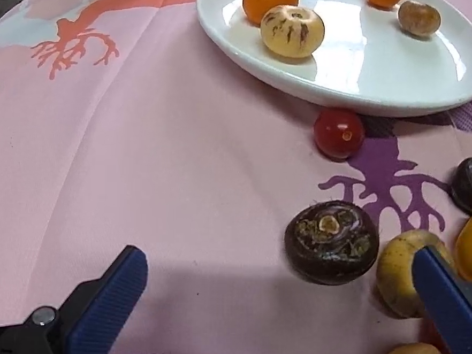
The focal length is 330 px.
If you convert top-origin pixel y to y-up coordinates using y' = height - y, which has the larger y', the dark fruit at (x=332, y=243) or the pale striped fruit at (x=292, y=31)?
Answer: the pale striped fruit
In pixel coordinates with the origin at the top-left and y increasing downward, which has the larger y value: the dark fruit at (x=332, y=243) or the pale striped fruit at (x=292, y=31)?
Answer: the dark fruit
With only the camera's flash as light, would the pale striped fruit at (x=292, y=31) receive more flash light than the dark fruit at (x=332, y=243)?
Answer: no
